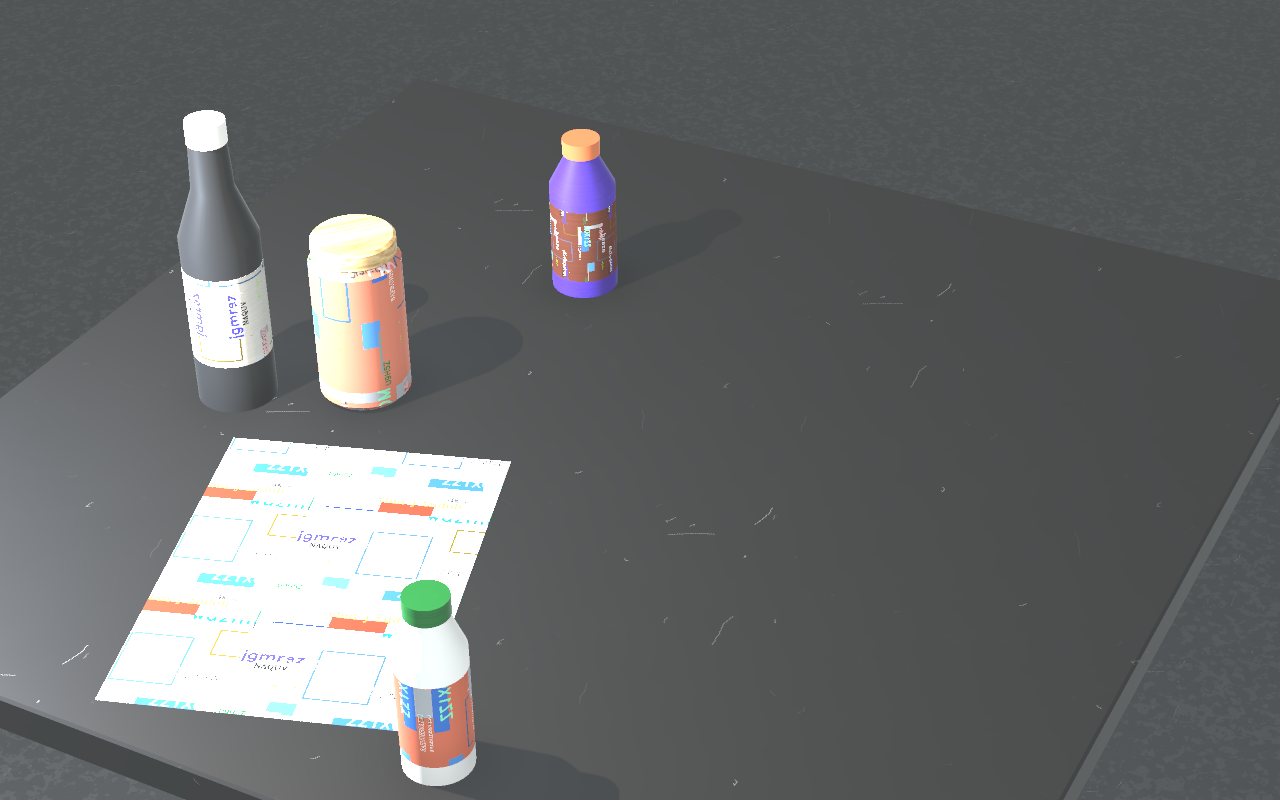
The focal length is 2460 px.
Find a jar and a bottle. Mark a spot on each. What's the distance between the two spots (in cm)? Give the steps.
Jar: pixel (359, 312), depth ≈ 179.4 cm
Bottle: pixel (433, 688), depth ≈ 146.5 cm
Gap across the image ≈ 24.9 cm
Depth gap = 179.4 − 146.5 = 32.9 cm
Distance = √(gap across the image² + depth gap²) = √(24.9² + 32.9²) = 41.3 cm
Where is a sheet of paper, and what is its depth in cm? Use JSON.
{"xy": [303, 581], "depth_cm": 167.8}
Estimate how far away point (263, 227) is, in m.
2.080
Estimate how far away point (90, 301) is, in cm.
343.6
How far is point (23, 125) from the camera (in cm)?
387.8
